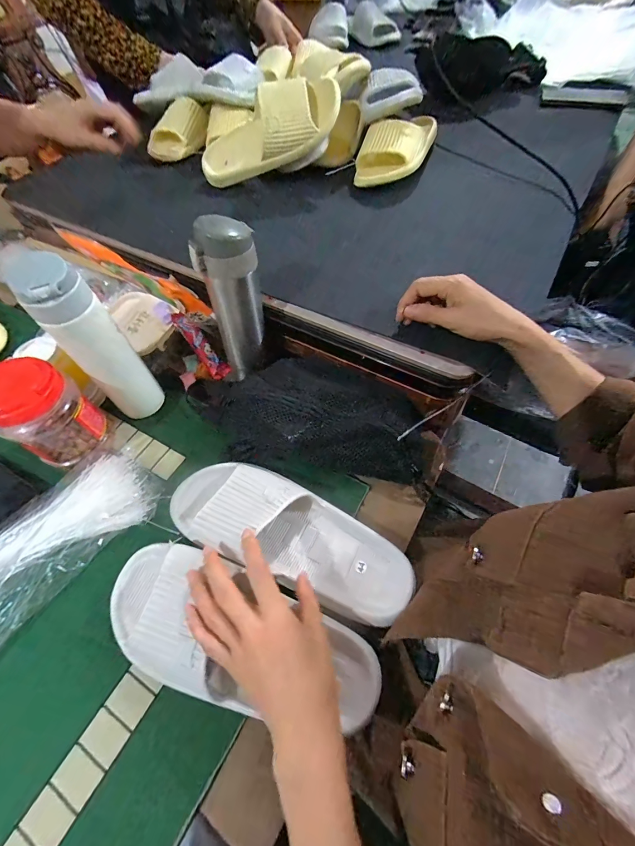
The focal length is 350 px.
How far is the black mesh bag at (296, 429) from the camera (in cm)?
48.3
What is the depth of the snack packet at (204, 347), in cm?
53.2
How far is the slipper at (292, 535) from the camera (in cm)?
38.3
